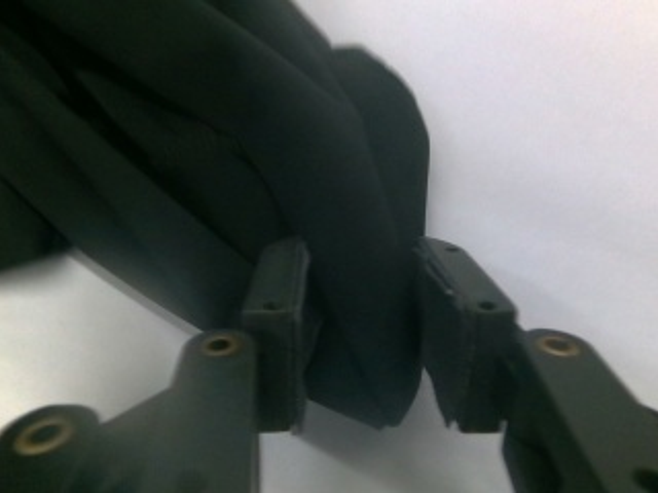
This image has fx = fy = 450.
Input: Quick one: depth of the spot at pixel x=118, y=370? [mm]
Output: 117mm.
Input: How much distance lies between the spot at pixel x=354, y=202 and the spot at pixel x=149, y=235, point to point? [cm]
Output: 5.7cm.
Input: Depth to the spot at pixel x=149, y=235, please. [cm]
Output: 12.2cm.
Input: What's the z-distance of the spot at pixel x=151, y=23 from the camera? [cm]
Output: 12.2cm.
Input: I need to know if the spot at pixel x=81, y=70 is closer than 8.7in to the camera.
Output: Yes.
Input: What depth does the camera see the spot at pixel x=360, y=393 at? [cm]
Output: 9.6cm.
